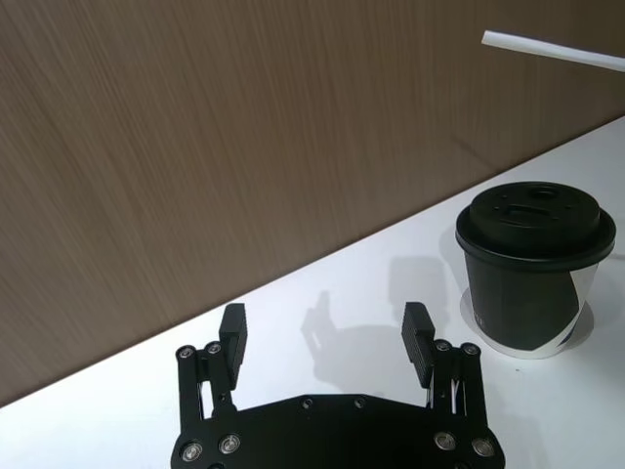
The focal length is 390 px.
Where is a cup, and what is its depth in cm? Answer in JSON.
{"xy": [536, 269], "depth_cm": 21.6}
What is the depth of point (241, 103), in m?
0.338
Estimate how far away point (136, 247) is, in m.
0.344
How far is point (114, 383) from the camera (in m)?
0.336
